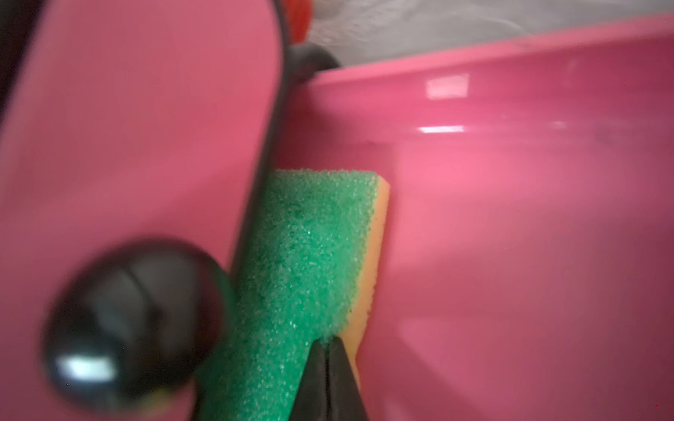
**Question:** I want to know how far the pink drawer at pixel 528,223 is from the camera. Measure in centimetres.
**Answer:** 8.7 cm from the camera.

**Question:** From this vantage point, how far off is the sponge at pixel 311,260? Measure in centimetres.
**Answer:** Its depth is about 10.1 cm.

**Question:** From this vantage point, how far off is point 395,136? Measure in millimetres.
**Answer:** 111 mm, roughly.

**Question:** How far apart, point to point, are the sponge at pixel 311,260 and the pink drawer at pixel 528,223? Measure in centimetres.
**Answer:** Around 7.8 cm, point to point.

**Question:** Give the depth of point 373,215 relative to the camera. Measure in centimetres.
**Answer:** Maybe 9.9 cm.

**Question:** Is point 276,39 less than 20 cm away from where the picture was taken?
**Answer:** Yes.

